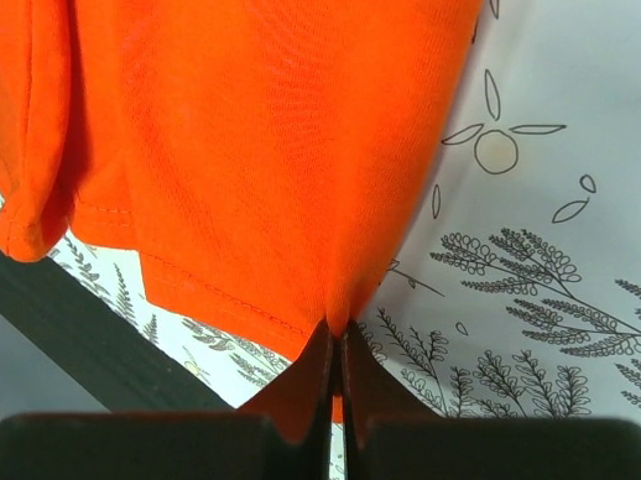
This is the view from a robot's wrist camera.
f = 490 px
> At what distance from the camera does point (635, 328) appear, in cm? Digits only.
9.8
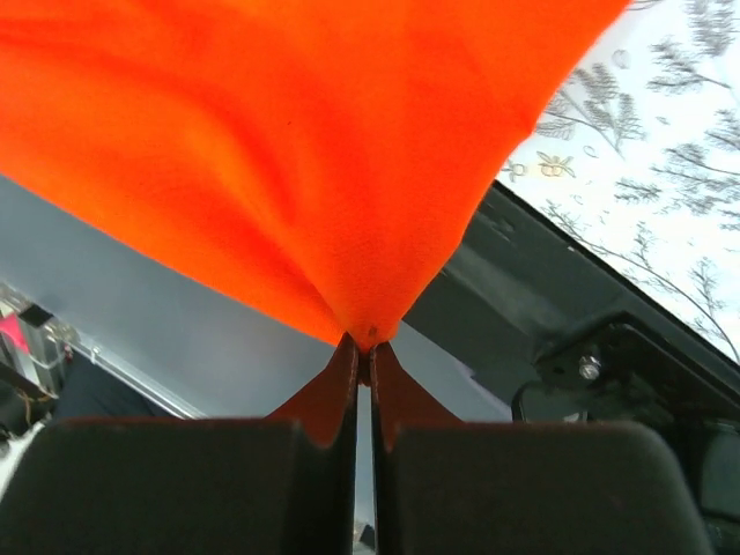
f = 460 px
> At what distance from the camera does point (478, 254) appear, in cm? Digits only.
24.9
